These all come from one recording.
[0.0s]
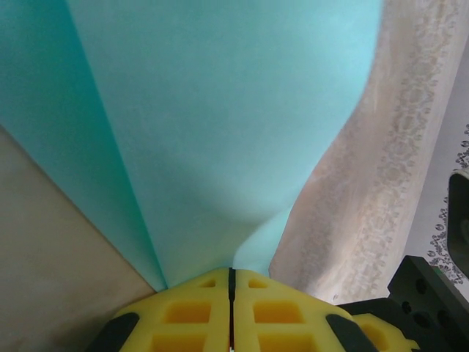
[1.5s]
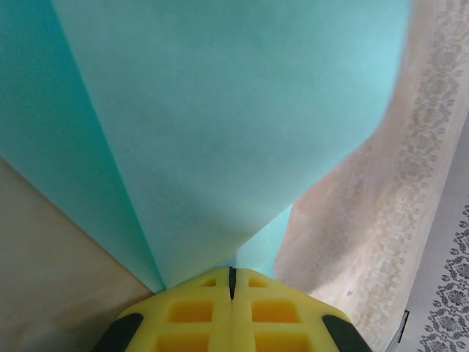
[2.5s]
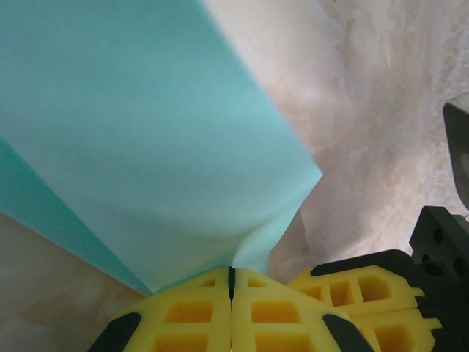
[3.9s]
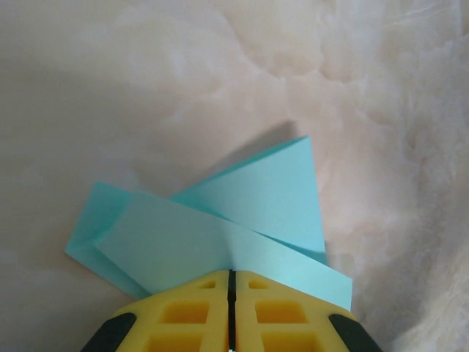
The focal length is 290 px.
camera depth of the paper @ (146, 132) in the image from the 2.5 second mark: 6.7 centimeters
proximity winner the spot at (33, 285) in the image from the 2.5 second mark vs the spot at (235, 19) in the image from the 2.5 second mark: the spot at (33, 285) in the image from the 2.5 second mark
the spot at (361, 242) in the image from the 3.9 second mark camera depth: 13.9 centimeters
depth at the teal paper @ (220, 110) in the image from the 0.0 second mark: 7.8 centimeters
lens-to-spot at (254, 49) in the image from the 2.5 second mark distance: 9.4 centimeters
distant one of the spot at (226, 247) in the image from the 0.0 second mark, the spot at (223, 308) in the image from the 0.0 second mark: the spot at (226, 247) in the image from the 0.0 second mark
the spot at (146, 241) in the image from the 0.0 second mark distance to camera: 7.0 centimeters
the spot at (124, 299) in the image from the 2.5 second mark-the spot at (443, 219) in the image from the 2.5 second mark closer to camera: the spot at (124, 299) in the image from the 2.5 second mark
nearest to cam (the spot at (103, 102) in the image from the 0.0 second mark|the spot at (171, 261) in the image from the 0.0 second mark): the spot at (103, 102) in the image from the 0.0 second mark
